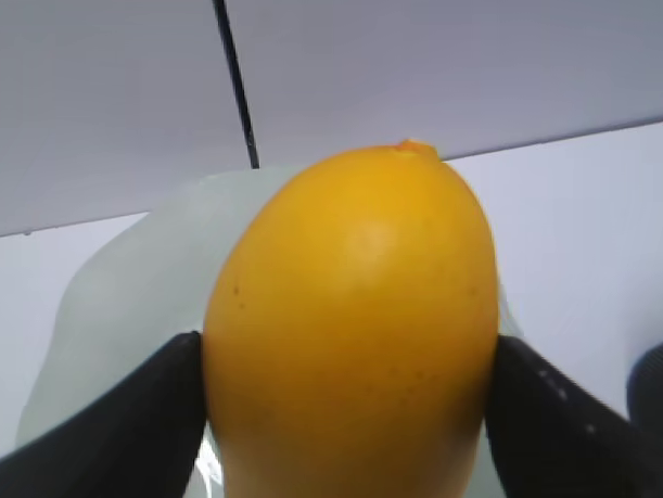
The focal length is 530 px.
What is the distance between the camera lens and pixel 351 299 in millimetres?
87

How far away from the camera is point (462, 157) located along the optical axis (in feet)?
1.120

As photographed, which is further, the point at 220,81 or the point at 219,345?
the point at 220,81

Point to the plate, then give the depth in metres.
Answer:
[117,304], 0.252 metres

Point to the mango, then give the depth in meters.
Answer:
(355, 304), 0.087 meters

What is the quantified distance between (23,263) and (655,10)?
36.6cm

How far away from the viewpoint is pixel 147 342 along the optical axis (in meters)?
0.264

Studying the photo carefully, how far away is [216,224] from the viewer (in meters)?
0.271

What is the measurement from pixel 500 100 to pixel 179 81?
0.590 ft

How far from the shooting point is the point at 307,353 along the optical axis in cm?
8.9

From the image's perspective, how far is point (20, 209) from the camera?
0.959 ft

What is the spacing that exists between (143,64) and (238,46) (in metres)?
0.040

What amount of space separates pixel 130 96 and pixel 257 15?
0.069m

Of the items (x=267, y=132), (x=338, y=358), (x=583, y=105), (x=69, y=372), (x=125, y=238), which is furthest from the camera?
(x=583, y=105)

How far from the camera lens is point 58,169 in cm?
27.1

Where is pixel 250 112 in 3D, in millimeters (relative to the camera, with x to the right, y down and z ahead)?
(-41, -68, 265)

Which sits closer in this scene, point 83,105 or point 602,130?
point 83,105

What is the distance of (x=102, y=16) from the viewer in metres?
0.200

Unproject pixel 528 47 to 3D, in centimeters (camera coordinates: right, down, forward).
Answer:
(10.1, -10.4, 27.2)
